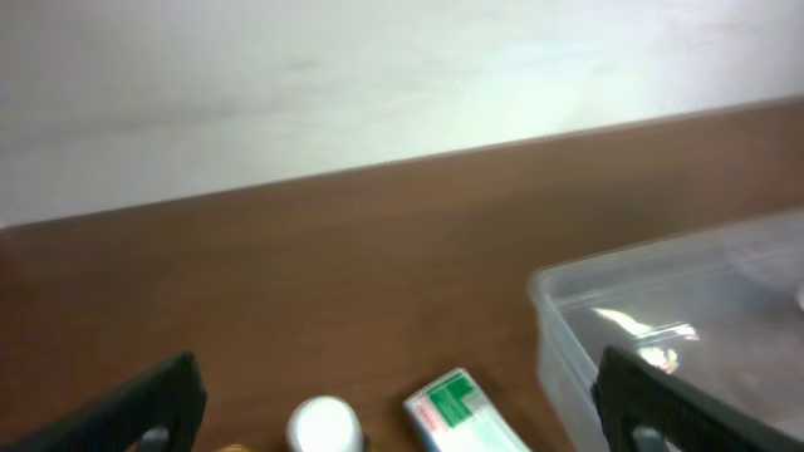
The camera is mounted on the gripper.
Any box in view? yep
